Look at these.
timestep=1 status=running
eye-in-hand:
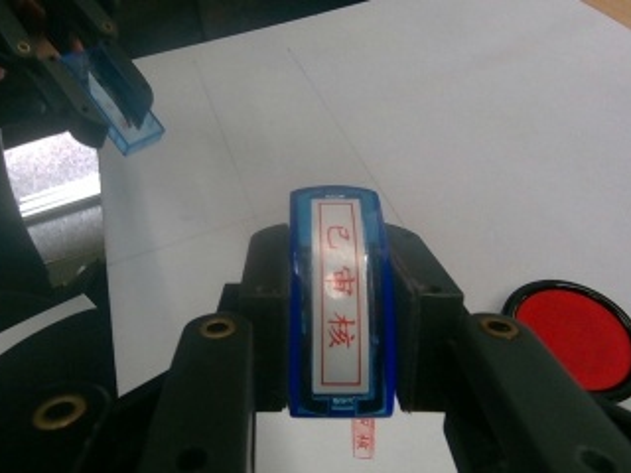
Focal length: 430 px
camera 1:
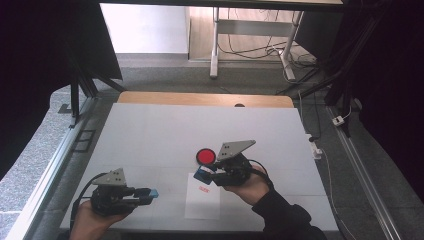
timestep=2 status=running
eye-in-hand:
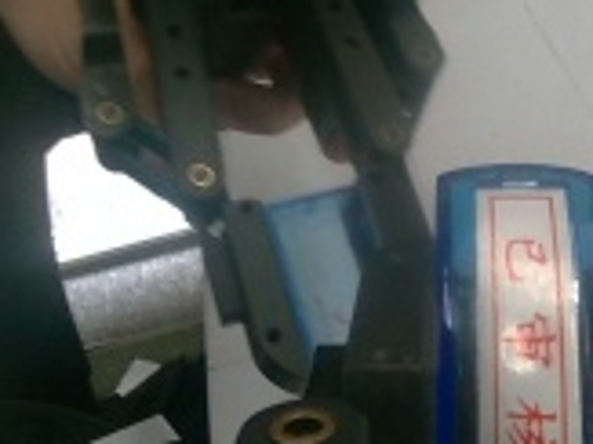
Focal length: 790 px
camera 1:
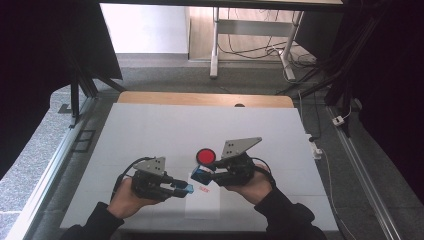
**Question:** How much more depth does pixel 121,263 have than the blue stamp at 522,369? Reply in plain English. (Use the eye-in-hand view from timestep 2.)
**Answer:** The additional distance from the camera to pixel 121,263, beyond the blue stamp at 522,369, is 1356 millimeters.

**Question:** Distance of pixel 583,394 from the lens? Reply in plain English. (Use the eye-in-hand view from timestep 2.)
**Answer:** The estimated depth of pixel 583,394 from the camera is 82 millimeters.

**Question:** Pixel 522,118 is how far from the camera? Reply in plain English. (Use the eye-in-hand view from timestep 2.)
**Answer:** Pixel 522,118 has a depth from the camera of 386 millimeters.

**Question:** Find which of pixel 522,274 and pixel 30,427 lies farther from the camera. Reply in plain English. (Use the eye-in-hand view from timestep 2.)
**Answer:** Comparing pixel 522,274 with pixel 30,427, the object at greater depth is pixel 30,427.

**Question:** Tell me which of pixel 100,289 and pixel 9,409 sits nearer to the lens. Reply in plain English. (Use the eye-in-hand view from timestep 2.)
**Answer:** Looking at pixel 100,289 and pixel 9,409, the camera sits closer to pixel 9,409.

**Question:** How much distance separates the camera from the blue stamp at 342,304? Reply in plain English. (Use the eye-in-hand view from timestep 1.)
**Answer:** Judging by eye, the blue stamp at 342,304 is 87 millimeters from the camera.

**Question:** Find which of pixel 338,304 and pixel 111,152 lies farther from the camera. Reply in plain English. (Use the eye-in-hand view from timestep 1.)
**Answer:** Of pixel 338,304 and pixel 111,152, the more remote from the camera is pixel 111,152.

